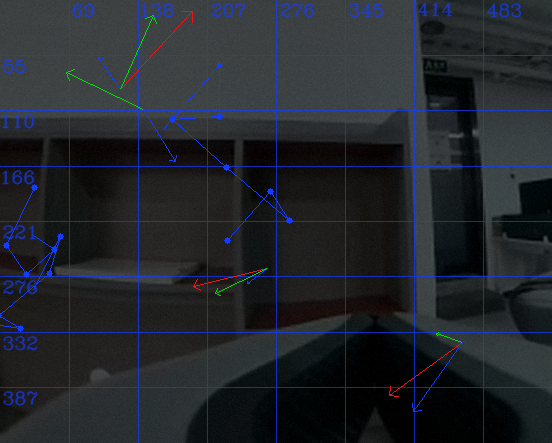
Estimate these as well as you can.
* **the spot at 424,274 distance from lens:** 584mm
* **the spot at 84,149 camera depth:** 538mm
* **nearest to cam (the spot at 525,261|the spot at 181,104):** The spot at 181,104
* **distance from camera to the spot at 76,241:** 560mm
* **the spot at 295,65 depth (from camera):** 582mm
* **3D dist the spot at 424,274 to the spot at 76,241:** 627mm
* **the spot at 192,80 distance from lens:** 592mm
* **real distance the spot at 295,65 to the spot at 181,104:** 227mm
